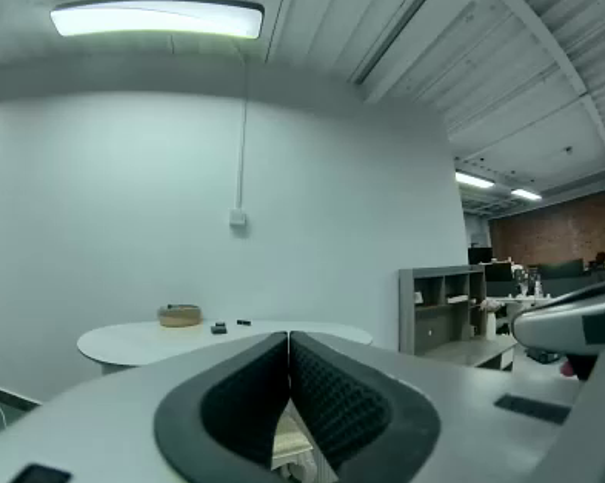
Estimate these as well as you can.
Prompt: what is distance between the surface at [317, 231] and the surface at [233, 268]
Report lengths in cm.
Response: 55.4 cm

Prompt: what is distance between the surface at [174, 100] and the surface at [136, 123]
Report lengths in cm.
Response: 29.1 cm

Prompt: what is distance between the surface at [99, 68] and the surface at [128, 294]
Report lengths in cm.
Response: 159.6 cm

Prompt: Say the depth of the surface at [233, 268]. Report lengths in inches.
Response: 49.3 in

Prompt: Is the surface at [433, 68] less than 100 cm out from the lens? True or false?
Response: false

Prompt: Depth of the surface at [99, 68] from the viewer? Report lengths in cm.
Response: 104.3 cm

